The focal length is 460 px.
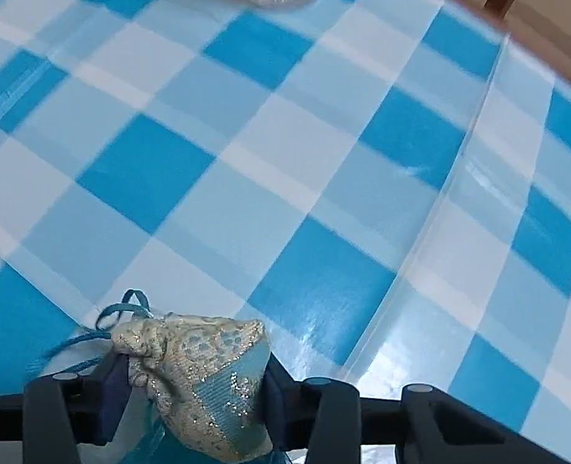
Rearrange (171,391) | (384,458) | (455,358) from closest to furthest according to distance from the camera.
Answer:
(171,391) → (384,458) → (455,358)

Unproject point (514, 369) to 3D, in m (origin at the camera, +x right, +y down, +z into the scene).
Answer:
(0.130, 0.072, 0.225)

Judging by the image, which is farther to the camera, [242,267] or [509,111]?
[509,111]

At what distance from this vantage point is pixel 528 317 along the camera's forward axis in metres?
0.238

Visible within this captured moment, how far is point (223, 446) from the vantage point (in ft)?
0.397

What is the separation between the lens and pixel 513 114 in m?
0.295

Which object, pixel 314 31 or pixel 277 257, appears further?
pixel 314 31

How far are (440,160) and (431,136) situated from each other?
0.055 ft

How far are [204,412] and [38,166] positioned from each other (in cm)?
18.1

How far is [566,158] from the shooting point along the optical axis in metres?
0.290

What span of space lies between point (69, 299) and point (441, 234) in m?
0.199

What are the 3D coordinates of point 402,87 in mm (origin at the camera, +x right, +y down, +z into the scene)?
(79, -93, 285)

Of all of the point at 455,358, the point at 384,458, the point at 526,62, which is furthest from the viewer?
the point at 526,62

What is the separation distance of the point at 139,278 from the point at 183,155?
2.84 inches

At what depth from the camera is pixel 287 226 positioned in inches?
9.28

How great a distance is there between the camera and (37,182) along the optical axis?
0.737 ft

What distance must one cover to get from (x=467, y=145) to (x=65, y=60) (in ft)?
0.857

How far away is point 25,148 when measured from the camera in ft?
0.758

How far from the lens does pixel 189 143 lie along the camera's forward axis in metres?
0.246

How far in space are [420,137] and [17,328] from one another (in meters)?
0.250

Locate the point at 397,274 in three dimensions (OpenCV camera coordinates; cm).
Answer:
(5.9, 2.1, 23.5)

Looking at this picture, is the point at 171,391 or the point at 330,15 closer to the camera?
the point at 171,391

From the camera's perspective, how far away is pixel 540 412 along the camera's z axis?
0.717ft
